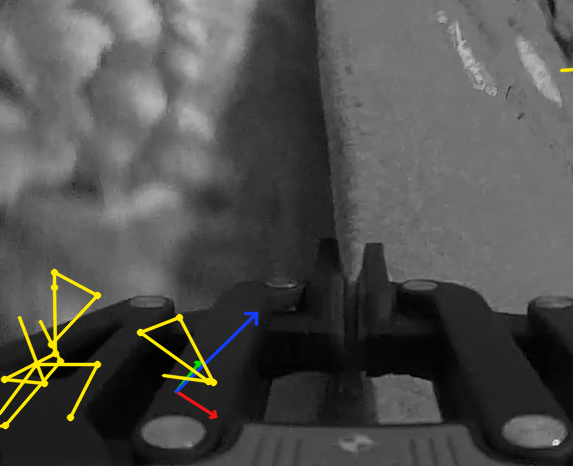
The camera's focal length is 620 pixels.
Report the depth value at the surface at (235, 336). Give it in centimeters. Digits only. 8.8
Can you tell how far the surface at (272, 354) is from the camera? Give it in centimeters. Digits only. 10.0
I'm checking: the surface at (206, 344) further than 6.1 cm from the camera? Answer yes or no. yes
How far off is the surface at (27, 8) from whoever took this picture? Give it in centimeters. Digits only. 15.3
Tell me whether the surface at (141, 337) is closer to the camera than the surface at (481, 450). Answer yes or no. no
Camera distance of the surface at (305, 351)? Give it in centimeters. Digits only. 10.1
